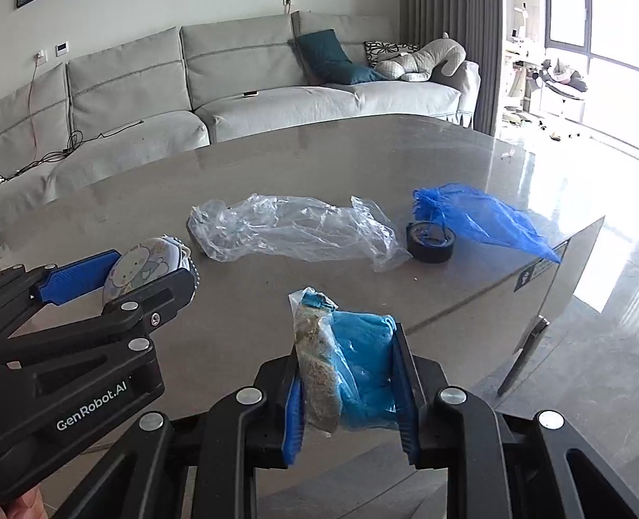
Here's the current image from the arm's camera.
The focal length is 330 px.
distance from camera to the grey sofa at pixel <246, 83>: 1.716 m
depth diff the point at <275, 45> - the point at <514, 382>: 1.183 m
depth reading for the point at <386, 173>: 0.516 m
